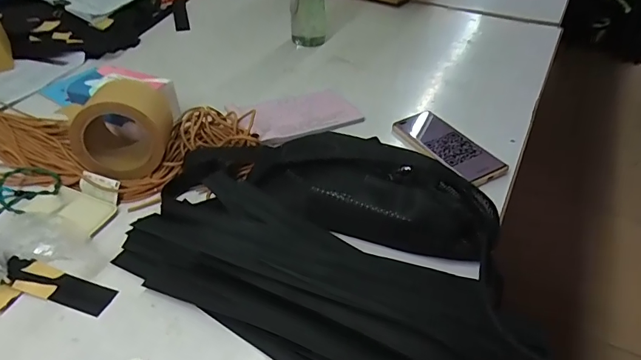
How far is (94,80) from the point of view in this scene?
58.8 cm

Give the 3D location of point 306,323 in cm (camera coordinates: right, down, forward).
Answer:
(-1.2, 12.9, 37.9)

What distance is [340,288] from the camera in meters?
0.413

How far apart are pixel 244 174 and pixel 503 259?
1612 millimetres

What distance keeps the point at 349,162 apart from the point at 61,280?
31.8 cm

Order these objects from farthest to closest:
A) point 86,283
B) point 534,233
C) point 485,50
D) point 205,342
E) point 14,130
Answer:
point 534,233
point 485,50
point 14,130
point 86,283
point 205,342

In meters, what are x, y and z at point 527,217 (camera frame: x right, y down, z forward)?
(0.878, 0.159, 1.800)

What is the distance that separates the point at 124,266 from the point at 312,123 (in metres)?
0.327

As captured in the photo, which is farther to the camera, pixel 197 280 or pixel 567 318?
pixel 567 318

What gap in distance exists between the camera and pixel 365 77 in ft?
2.867

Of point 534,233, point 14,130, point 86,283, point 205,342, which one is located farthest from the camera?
point 534,233

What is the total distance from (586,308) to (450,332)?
1.907m

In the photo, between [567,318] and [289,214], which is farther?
[567,318]

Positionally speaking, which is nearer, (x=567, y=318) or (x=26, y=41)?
(x=26, y=41)

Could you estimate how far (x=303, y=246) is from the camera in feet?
1.496

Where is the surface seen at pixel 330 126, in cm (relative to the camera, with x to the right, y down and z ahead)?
(1.5, -8.1, 63.7)

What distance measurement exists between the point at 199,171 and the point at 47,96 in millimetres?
372

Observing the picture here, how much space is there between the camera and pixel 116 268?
437mm

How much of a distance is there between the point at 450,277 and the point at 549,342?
1.791 m

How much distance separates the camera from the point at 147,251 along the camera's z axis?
0.444m

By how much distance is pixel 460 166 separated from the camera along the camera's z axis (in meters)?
0.566

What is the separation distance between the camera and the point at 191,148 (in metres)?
0.568

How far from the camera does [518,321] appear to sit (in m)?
1.840
